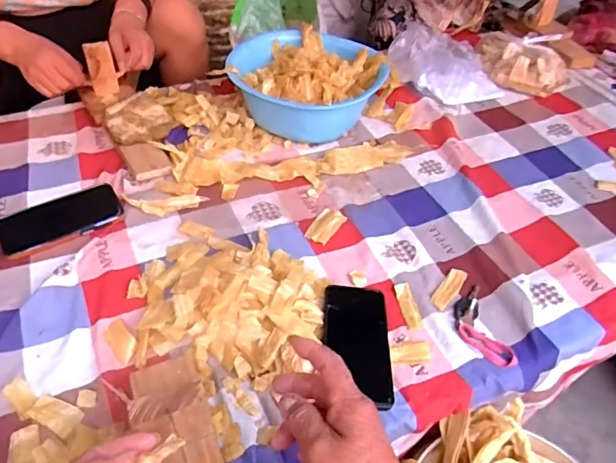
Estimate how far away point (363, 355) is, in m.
0.602
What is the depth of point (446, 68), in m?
1.012
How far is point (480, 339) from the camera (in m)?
0.622
